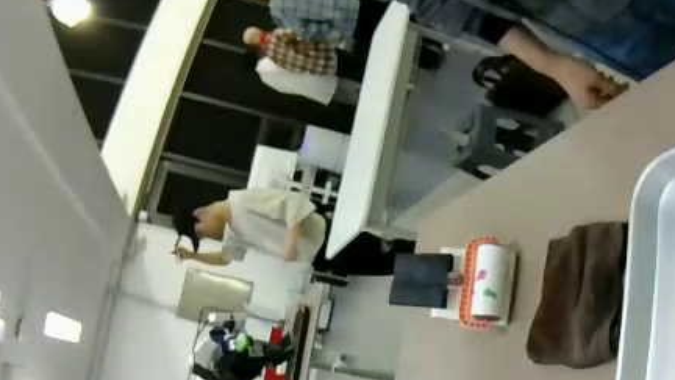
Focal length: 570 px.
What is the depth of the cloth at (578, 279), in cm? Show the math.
Actual span ≈ 16.4 cm
Edge pixels: (570, 368), (583, 225)
Span in pixels = √((583 − 570)² + (368 − 225)²) = 144 px
Distance = focal length × actual span ÷ span in pixels = 570 × 16.4 ÷ 144 = 64.9 cm
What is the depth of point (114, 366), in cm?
509.7
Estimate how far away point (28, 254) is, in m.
2.932
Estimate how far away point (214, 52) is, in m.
5.823
